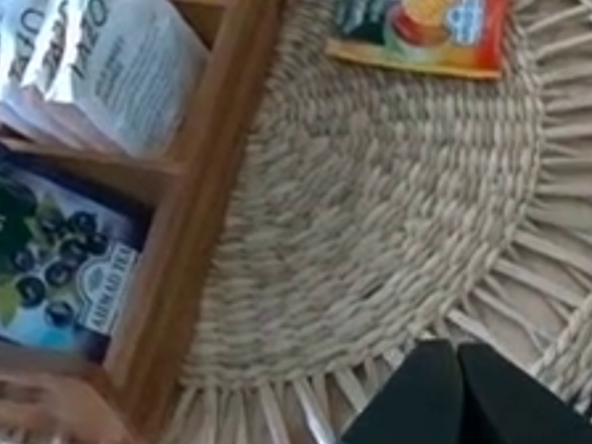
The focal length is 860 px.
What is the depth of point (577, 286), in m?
0.32
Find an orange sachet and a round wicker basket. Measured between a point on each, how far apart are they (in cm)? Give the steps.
Orange sachet: at (418, 17), depth ≈ 38.2 cm
Round wicker basket: at (329, 260), depth ≈ 32.8 cm
Offset in the image plane ≈ 11.3 cm
Depth offset = 38.2 - 32.8 = 5.4 cm
Distance = sqrt(offset in the image plane^2 + depth offset^2) = sqrt(11.3^2 + 5.4^2) = 12.5 cm
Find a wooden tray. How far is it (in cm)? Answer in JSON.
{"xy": [210, 91], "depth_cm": 31.1}
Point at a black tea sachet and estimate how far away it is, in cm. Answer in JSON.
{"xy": [3, 233], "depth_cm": 27.3}
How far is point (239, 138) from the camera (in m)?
0.34
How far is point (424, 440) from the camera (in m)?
0.08
